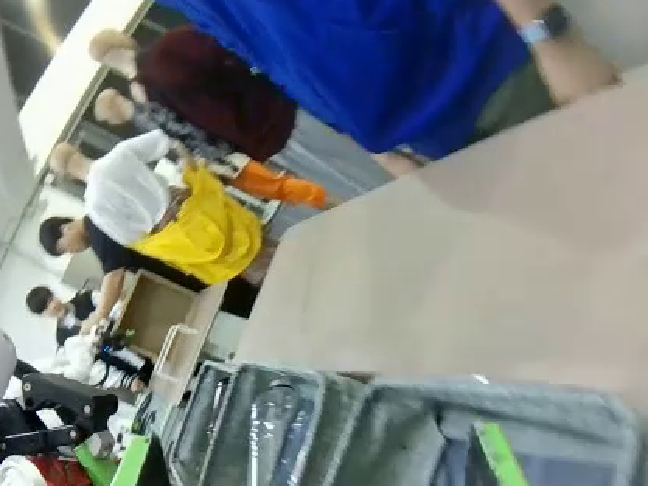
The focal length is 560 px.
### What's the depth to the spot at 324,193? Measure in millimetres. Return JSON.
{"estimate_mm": 3191}

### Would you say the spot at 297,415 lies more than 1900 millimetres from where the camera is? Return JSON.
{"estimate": false}

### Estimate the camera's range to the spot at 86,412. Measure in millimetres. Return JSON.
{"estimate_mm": 303}

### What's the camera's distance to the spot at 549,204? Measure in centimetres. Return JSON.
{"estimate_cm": 49.7}

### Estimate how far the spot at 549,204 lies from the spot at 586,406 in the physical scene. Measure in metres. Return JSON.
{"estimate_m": 0.268}

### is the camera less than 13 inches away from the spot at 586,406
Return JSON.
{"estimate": true}

